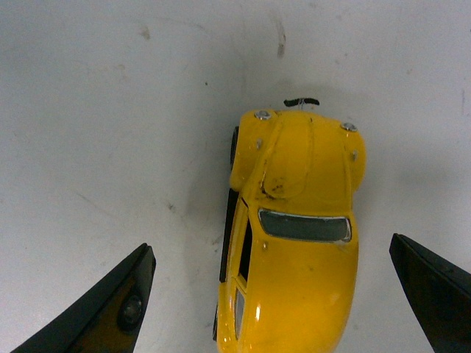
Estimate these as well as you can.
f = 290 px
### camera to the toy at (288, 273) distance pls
Approx. 82mm.

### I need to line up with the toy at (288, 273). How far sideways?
7mm right.

